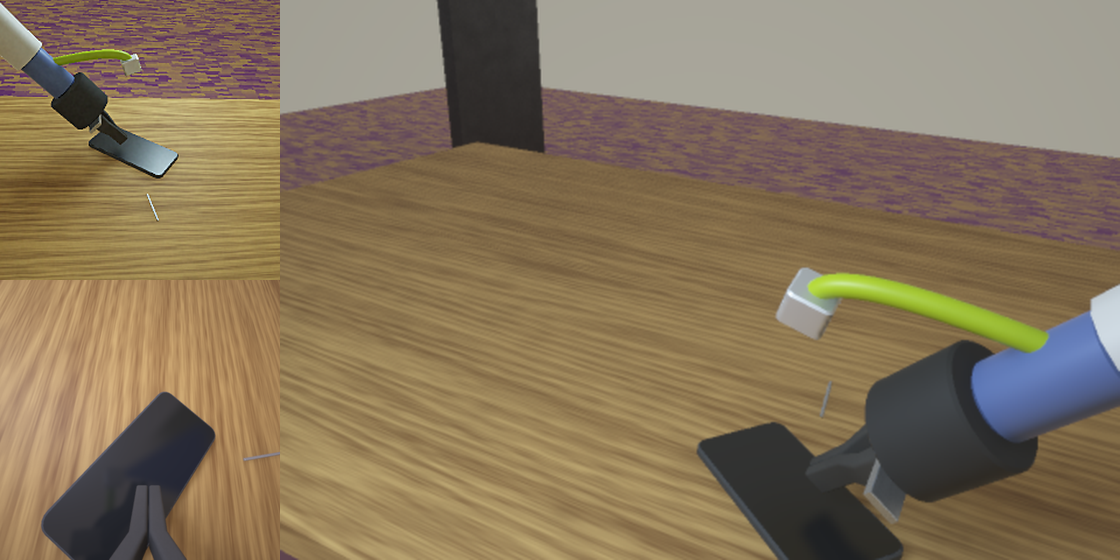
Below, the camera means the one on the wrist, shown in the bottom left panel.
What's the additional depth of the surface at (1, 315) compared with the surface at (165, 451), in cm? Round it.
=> 3 centimeters
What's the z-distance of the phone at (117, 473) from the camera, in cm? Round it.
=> 13 centimeters
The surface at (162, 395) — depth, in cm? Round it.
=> 16 centimeters
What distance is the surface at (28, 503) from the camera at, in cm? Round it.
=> 13 centimeters
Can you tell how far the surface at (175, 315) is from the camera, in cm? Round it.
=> 22 centimeters
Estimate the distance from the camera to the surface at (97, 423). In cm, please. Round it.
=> 15 centimeters
